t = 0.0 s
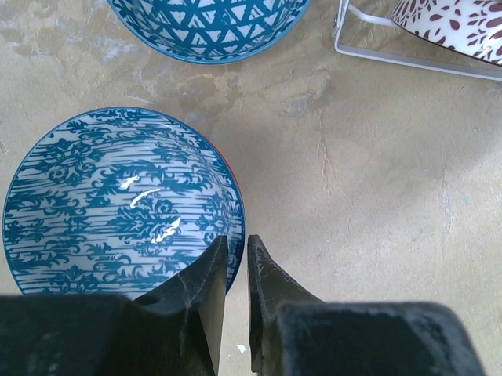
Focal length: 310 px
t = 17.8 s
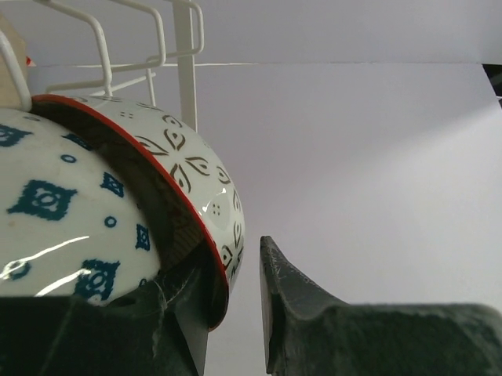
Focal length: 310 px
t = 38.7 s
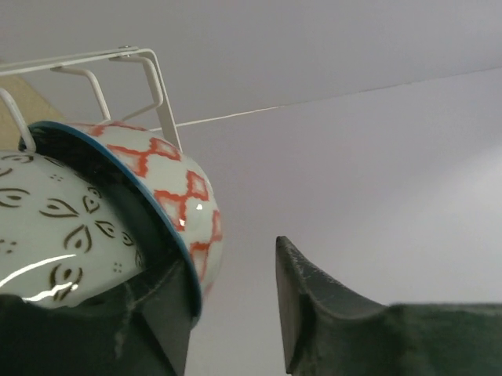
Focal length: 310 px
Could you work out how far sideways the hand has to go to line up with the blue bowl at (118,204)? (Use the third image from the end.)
Left 69 mm
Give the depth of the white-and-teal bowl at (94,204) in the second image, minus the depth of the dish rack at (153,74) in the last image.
-112 mm
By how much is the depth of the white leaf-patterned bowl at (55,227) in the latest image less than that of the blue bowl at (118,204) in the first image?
84 mm
